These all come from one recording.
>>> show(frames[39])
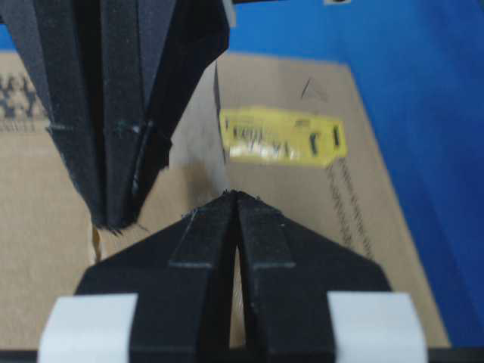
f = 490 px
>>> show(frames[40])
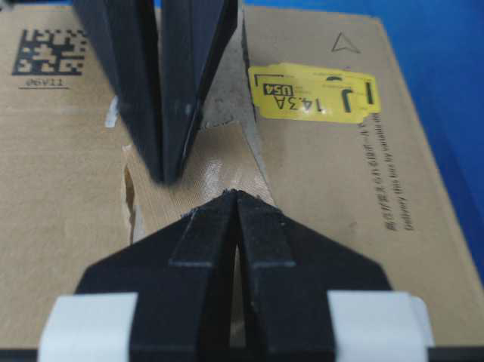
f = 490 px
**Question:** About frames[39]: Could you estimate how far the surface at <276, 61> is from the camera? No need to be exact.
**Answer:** Around 26 cm

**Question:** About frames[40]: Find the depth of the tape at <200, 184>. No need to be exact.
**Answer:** Around 18 cm

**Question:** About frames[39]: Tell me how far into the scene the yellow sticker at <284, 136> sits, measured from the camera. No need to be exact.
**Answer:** Around 23 cm

